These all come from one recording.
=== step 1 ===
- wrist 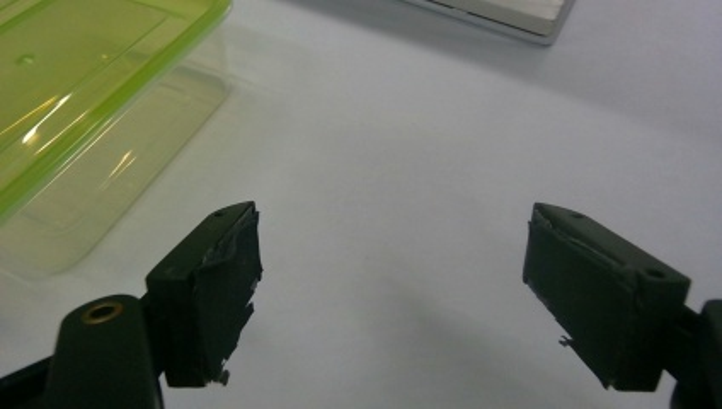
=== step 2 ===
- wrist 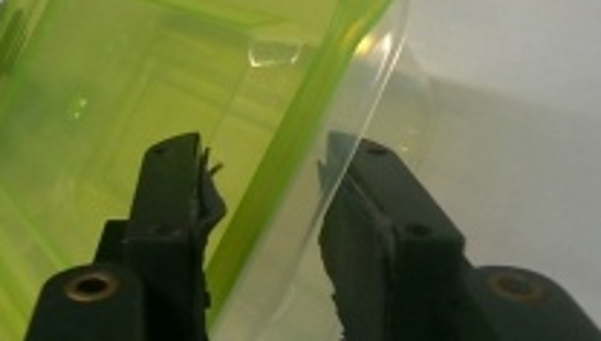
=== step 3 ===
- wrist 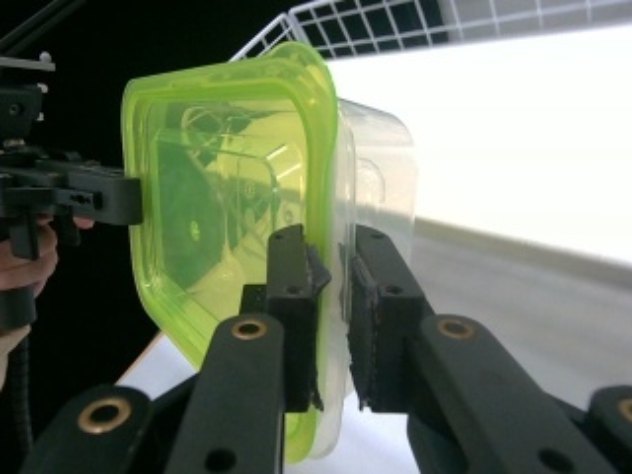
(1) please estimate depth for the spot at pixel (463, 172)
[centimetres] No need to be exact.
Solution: 46
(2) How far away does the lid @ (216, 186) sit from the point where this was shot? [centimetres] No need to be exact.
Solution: 19
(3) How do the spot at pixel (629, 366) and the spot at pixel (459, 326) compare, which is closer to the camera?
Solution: spot at pixel (459, 326)
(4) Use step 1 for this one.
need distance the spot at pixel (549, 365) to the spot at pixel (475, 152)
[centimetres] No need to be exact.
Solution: 10
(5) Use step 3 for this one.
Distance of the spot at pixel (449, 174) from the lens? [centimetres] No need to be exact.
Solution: 47
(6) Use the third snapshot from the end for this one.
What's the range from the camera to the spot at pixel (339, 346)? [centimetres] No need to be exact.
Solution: 14
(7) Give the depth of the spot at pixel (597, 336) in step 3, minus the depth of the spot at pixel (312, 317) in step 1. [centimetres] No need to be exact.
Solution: 19
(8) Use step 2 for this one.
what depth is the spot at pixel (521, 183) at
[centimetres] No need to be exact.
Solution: 13
